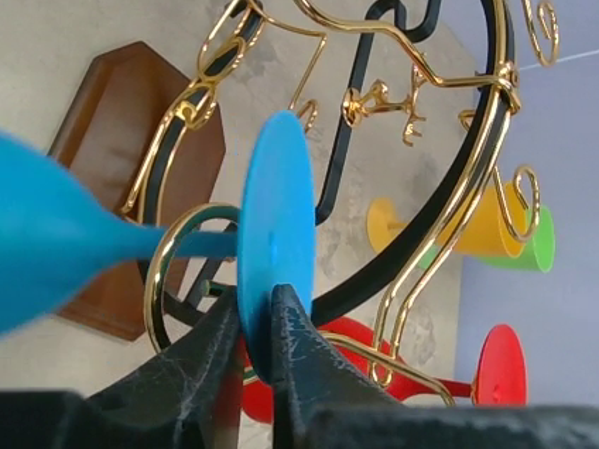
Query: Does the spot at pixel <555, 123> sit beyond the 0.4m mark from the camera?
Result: yes
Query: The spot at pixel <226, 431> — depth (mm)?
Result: 91mm
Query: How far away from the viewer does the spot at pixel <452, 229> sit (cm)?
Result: 24.4cm
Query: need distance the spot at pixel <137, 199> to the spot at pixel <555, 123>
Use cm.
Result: 76.5cm
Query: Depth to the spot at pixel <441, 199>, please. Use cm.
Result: 22.8cm
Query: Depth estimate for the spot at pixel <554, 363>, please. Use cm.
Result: 80.5cm
